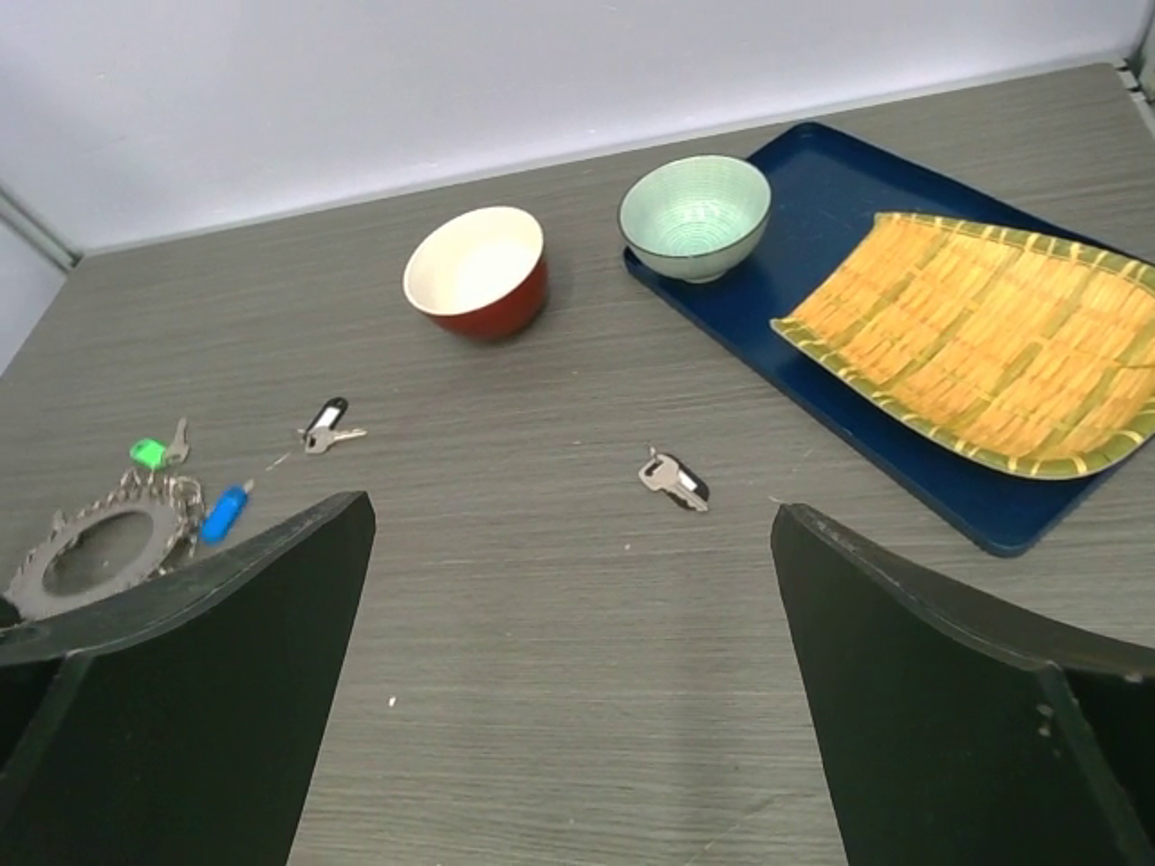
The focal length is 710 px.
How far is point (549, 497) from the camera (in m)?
0.479
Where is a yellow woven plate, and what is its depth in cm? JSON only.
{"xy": [1004, 341], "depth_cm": 43.5}
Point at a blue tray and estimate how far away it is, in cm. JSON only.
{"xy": [832, 179], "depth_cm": 57.1}
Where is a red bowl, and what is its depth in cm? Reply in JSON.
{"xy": [475, 275], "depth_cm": 57.4}
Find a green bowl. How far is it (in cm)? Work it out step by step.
Location: (695, 215)
Edges: (639, 259), (757, 170)
Apparent size = √((757 - 639)² + (259 - 170)²) = 148 px
Actual size ≈ 11.2 cm
Distance from the camera = focal length × actual size / apparent size = 710 × 11.2 / 148 = 53.7 cm
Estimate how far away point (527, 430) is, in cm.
51.6
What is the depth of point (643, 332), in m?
0.537
